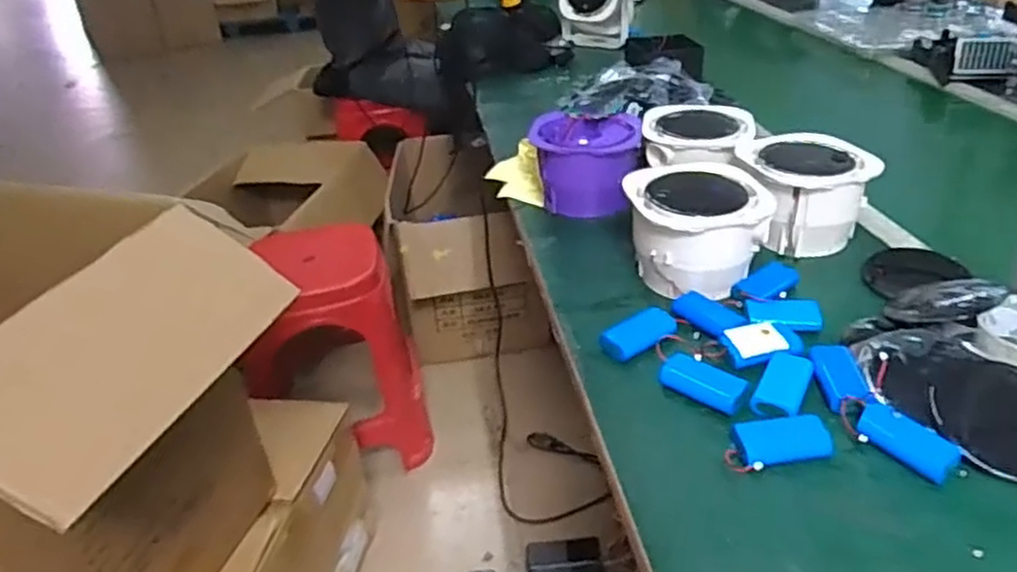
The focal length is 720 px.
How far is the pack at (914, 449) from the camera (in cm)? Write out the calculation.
Opposite edges: (861, 412), (954, 470)
Physical size ≈ 8.2 cm
Size in the image = √((954 - 861)² + (470 - 412)²) = 110 px
Depth = focal length · physical size / size in the image = 720 · 8.2 / 110 = 53.7 cm
